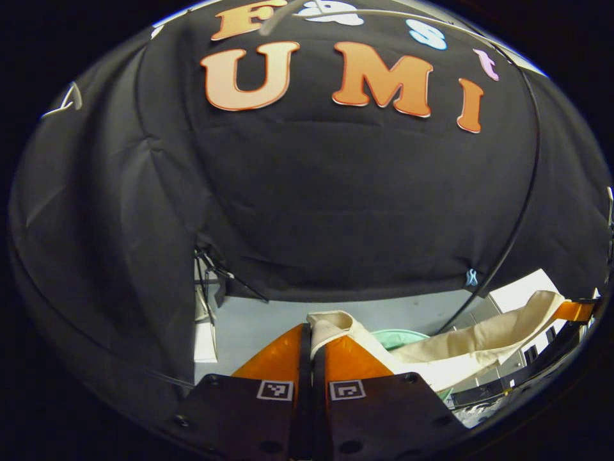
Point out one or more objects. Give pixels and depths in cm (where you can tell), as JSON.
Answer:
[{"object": "light stand", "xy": [206, 288], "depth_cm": 84.4}, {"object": "cream garment", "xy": [465, 349]}, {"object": "hamper", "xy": [398, 338]}]

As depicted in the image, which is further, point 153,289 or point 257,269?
point 257,269

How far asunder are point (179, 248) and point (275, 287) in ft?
1.960

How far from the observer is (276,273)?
1028mm

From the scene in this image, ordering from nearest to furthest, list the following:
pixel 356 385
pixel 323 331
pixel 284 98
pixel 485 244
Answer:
1. pixel 356 385
2. pixel 323 331
3. pixel 284 98
4. pixel 485 244

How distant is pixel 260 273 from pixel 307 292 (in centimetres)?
29.3

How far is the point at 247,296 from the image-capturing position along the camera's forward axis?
1.085 metres

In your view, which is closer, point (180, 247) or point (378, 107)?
point (378, 107)

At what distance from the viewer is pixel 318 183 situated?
71.5 centimetres

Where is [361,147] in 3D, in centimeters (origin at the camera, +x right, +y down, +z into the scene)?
(18.4, -32.0, 62.5)

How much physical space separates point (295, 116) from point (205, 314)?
1042 millimetres

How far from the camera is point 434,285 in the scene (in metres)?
1.051

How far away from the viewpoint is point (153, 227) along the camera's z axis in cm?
54.9

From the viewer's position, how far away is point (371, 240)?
2.900 feet

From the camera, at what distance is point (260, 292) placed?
42.44 inches

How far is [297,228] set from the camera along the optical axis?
843 millimetres

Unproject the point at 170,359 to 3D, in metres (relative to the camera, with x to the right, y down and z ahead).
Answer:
(-0.556, 0.585, 0.521)

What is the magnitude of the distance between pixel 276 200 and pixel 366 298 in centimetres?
80.9
